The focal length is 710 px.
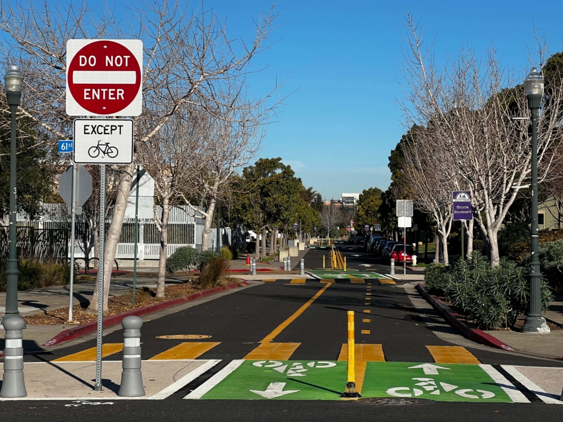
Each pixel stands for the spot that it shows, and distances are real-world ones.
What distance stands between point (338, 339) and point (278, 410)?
6416mm

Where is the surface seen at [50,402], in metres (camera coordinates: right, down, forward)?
(-2.55, 2.11, 7.86)

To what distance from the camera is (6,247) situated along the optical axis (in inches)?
997

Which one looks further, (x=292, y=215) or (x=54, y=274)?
(x=292, y=215)

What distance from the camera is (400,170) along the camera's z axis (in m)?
58.9

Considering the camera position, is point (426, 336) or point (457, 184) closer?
point (426, 336)

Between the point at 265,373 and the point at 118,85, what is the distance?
4.44 m

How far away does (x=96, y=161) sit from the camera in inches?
311

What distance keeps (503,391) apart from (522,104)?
14.5 metres

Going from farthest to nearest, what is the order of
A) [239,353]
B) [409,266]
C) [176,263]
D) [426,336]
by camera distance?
[409,266]
[176,263]
[426,336]
[239,353]

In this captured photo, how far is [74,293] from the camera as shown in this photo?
22.3m

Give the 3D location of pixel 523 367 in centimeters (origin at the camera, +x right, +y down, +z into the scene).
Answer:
(355, 230, 1042)

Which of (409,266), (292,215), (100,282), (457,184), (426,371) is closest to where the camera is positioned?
(100,282)

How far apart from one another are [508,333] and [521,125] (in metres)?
7.76

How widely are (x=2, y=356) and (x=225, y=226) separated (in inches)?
2019

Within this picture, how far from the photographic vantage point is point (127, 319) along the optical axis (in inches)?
301

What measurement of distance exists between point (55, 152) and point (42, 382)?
563 inches

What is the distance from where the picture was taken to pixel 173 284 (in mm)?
28366

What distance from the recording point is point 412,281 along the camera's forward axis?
33.2m

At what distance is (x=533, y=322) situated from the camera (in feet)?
45.9

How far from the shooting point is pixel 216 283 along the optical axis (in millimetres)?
26288

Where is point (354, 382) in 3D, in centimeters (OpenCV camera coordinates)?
(90, 210, 868)

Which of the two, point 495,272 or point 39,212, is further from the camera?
point 39,212
